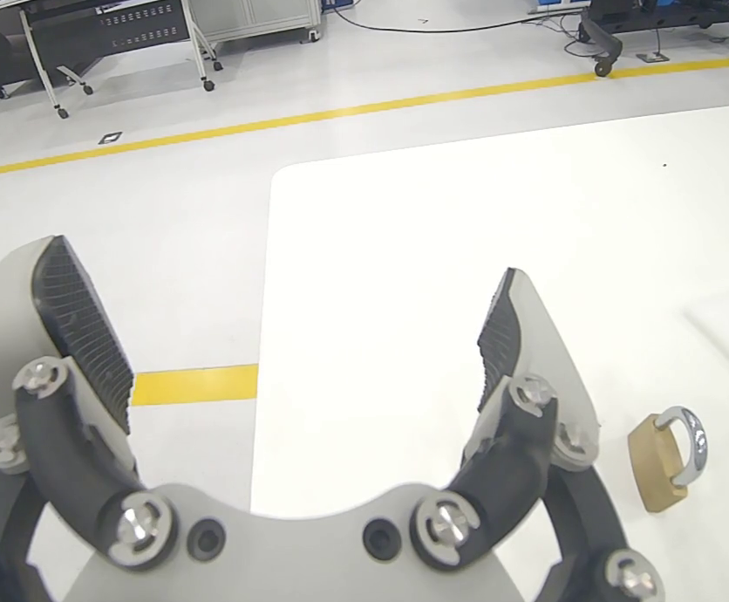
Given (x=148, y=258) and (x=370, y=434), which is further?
(x=148, y=258)

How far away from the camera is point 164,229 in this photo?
63.07 inches

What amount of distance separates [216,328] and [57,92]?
2.943 m

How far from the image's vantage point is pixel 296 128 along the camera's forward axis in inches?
78.44

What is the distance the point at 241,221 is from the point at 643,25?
2266mm

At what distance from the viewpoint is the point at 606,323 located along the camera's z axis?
0.338m

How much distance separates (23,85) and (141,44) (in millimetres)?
1671

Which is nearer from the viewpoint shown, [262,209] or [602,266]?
[602,266]

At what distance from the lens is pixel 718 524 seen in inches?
10.09

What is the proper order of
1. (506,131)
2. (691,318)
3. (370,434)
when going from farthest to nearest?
(506,131) > (691,318) > (370,434)

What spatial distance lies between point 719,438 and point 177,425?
3.630 feet

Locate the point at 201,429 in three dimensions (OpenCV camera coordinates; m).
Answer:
(-0.425, 0.339, 1.082)

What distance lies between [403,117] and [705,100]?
129.8 cm

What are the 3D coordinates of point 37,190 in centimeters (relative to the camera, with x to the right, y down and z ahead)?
(-170.4, -56.1, 188.7)

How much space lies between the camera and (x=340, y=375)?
0.323m

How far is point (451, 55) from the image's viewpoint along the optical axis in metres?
2.370

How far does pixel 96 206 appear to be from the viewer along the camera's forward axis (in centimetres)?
175.0

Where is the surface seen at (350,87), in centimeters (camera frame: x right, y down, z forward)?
(-6.6, -119.6, 223.5)

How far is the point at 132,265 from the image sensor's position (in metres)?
1.486

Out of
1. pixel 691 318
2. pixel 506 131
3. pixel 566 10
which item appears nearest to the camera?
pixel 691 318

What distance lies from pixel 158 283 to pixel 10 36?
2805 mm

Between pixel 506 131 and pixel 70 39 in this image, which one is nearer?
pixel 506 131

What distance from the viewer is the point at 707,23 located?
6.958ft
